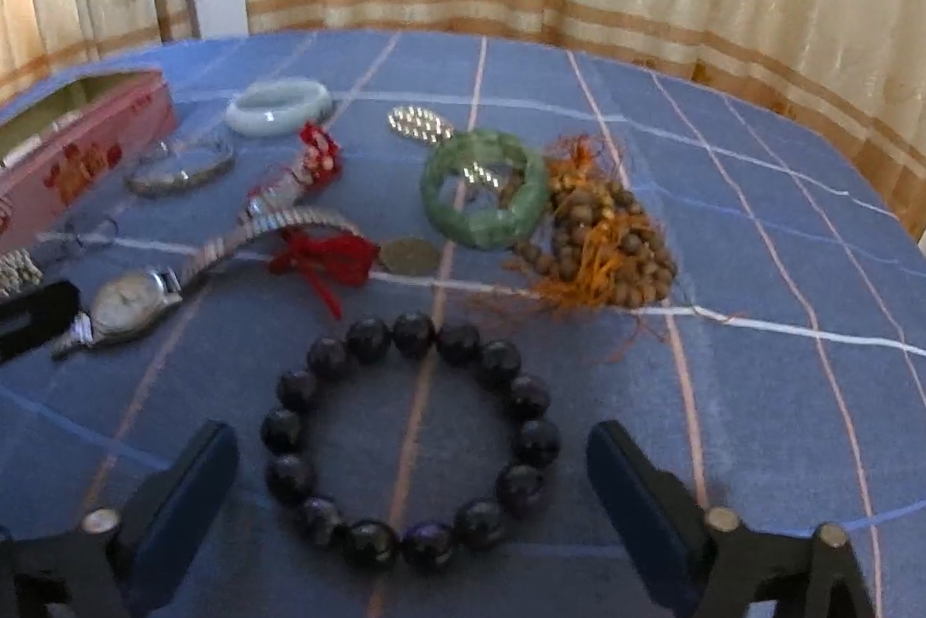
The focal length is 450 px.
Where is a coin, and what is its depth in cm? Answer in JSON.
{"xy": [407, 258], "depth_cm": 17.7}
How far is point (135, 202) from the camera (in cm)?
21.0
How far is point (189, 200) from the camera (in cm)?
20.9
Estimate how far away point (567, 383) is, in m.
0.134
